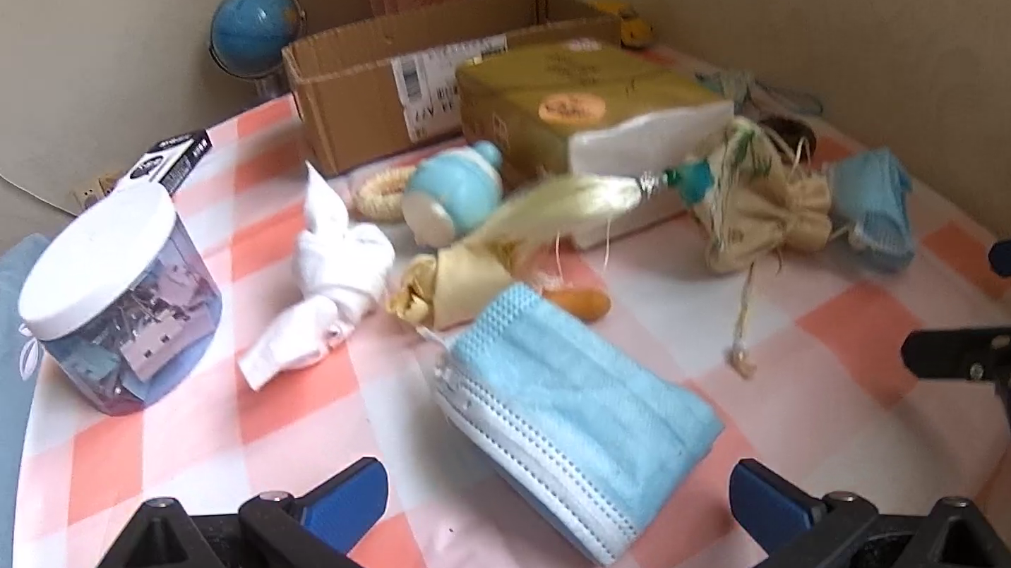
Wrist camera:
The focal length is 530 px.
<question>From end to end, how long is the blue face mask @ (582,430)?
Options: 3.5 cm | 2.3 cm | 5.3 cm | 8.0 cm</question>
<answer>8.0 cm</answer>
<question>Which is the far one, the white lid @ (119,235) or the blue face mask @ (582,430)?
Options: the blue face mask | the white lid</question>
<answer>the white lid</answer>
